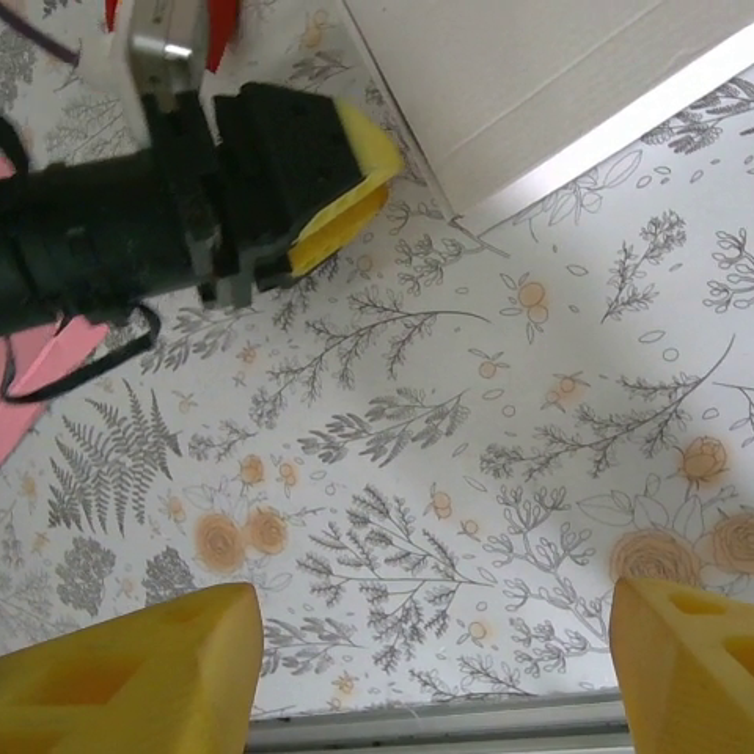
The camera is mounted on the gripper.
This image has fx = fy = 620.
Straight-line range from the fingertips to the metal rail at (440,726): 28.4 centimeters.
